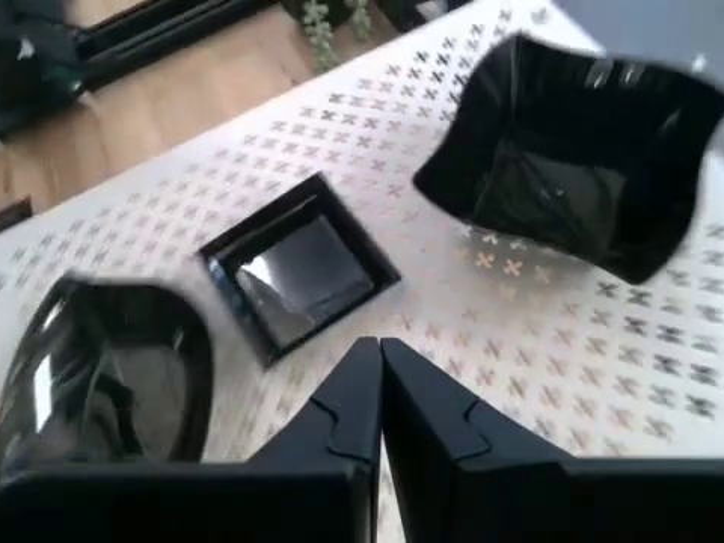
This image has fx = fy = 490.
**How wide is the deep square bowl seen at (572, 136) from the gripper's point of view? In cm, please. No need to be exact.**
The deep square bowl seen at (572, 136): about 8 centimeters.

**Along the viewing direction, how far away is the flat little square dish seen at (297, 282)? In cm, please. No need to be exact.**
Somewhere near 20 centimeters.

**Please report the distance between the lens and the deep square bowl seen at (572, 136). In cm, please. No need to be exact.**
About 20 centimeters from the camera.

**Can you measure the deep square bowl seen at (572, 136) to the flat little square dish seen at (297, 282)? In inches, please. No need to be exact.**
My estimate is 5 inches.

